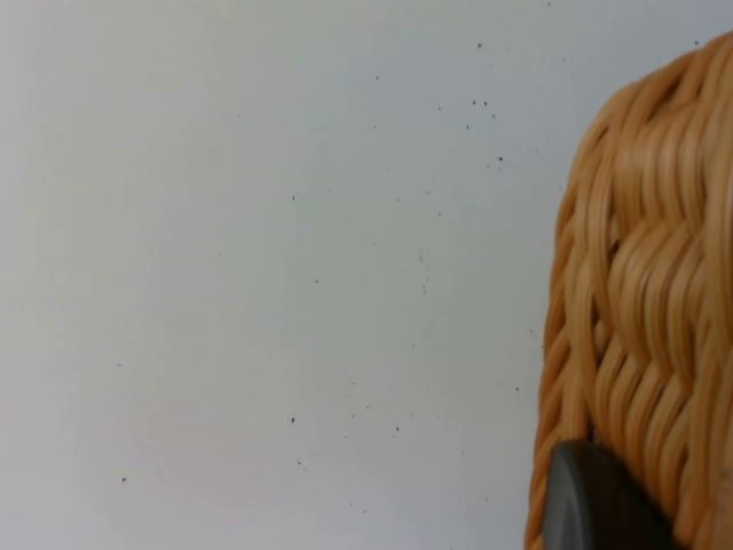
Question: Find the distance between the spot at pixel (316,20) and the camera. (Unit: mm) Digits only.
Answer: 229

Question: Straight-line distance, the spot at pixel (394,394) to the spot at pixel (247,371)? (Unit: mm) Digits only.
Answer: 53

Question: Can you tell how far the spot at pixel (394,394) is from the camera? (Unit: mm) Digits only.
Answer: 246

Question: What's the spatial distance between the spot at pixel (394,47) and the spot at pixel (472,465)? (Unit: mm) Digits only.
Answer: 151

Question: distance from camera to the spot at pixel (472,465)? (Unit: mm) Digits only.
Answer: 260

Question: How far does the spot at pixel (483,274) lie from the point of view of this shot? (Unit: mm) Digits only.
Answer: 256

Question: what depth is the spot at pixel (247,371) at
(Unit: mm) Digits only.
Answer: 227

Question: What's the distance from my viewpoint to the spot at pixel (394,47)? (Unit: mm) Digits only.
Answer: 239

